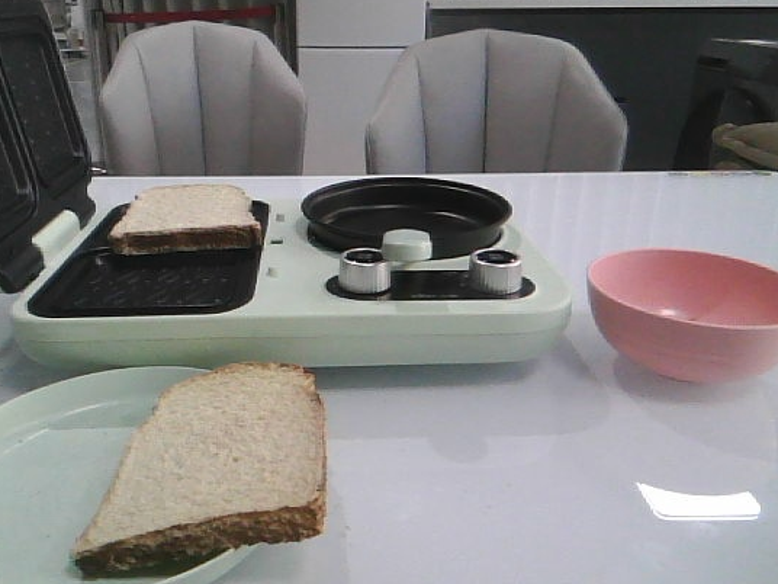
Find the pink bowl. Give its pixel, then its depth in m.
(685, 314), 0.519 m
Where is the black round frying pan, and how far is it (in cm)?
(455, 217), 62.4 cm
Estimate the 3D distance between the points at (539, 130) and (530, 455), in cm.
111.4
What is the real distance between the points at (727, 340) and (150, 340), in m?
0.333
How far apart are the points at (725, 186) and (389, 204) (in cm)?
55.0
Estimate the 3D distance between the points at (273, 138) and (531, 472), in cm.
150.3
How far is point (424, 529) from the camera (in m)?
0.345
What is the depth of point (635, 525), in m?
0.344
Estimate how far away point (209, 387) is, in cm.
40.6
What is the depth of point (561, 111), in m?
1.364
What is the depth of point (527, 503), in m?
0.361
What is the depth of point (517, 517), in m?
0.351
